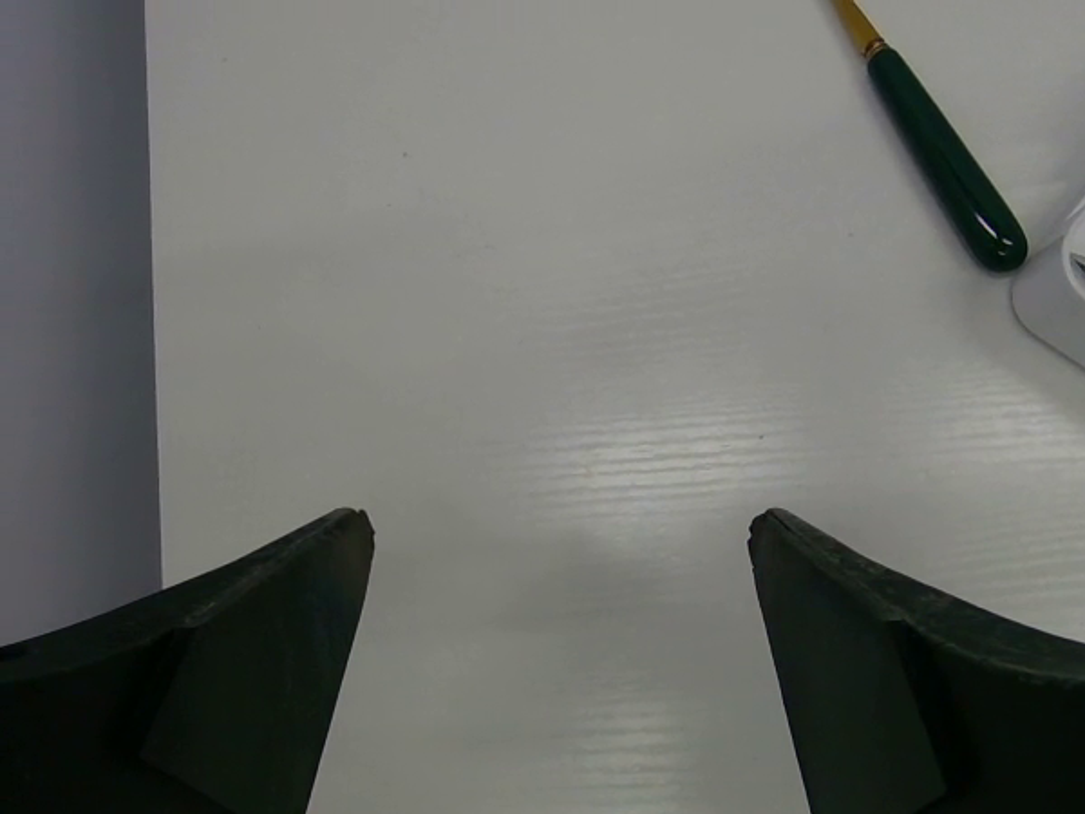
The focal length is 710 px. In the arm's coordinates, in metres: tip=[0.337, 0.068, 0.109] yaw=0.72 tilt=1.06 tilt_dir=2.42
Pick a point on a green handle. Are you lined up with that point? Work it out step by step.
Green handle: at (990, 230)
Spot straight below the gripper: (631, 532)
Gap right in the image ≈ 0.117 m
Gap up in the image ≈ 0.091 m
Image right, in the arm's axes = (cos(yaw), sin(yaw)) = (cos(0.72), sin(0.72)) = (0.752, 0.659)
Image up, in the arm's axes = (-sin(yaw), cos(yaw)) = (-0.659, 0.752)
Move = gap right * image right + gap up * image up = 0.117 * (0.752, 0.659) + 0.091 * (-0.659, 0.752) = (0.028, 0.146) m
New position = tip + move = (0.337, 0.068) + (0.028, 0.146) = (0.365, 0.214) m
Length of the move = sqrt(0.028^2 + 0.146^2) = 0.149 m
Lined up (within 0.02 m)? 0.149 >= 0.02, so no
